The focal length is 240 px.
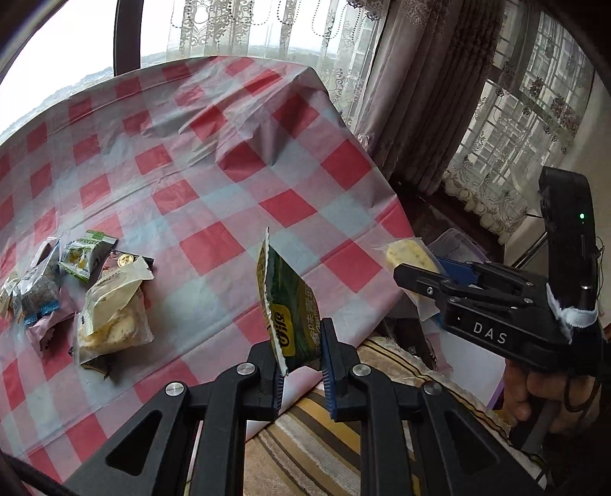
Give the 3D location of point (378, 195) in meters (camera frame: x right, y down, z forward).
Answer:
(0.110, -0.098, 0.313)

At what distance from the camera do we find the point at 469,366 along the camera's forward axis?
34.4 centimetres

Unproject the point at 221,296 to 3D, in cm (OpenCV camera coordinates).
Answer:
(-7.5, 3.1, 21.1)

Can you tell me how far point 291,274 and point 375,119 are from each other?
3.584 ft

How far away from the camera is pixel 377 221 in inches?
12.25

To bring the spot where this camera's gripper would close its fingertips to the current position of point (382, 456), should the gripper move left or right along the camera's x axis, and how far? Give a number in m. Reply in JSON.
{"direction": "right", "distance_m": 0.020}

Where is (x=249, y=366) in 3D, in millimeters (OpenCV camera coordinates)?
(-19, 38, 79)

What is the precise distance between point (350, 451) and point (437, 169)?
174.4 cm

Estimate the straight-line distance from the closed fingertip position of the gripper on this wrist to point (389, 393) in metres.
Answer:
0.072

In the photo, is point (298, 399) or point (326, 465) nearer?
point (326, 465)

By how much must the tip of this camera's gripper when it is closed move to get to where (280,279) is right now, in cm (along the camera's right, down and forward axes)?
(-0.8, -2.9, -3.7)

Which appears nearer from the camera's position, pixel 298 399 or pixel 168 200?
pixel 298 399

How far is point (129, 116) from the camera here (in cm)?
29.3

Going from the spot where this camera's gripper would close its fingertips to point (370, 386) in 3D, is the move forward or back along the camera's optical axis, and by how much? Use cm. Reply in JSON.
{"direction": "back", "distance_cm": 6.2}

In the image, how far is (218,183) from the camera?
0.307 metres

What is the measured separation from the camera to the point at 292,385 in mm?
172

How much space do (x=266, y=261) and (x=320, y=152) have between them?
27.8 centimetres

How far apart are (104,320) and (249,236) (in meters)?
0.177

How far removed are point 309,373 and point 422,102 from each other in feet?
4.081

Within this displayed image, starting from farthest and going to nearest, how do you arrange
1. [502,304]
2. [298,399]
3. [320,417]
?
1. [298,399]
2. [320,417]
3. [502,304]

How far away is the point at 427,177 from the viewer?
56.82 inches

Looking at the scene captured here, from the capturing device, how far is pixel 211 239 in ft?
0.814

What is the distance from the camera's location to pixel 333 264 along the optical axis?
0.259 meters

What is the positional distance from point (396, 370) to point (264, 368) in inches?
5.33

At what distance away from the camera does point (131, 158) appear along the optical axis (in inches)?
11.42

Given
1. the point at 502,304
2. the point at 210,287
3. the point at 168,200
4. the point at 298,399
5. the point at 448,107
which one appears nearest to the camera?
the point at 502,304

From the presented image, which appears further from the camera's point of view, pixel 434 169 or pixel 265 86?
pixel 434 169
